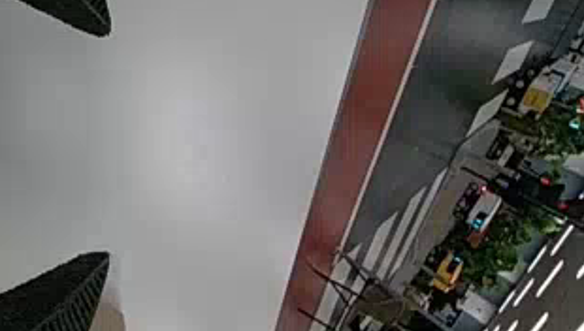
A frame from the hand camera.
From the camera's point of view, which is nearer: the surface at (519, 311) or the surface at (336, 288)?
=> Of the surface at (336, 288) and the surface at (519, 311), the one nearer the lens is the surface at (336, 288).
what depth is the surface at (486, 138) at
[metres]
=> As far as I can tell, the surface at (486, 138) is 7.62 m from the camera.
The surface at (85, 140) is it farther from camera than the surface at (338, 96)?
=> no
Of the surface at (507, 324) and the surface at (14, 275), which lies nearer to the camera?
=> Checking the surface at (507, 324) against the surface at (14, 275), the one with less depth is the surface at (14, 275).
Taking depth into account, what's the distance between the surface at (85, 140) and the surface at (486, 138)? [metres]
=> Going straight from the surface at (85, 140) to the surface at (486, 138) covers 8.24 m.
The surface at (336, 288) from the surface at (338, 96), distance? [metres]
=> From the surface at (336, 288) to the surface at (338, 96) it is 3.90 m.
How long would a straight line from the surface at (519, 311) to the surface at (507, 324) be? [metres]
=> The 3D distance between the surface at (519, 311) and the surface at (507, 324) comes to 0.39 m.
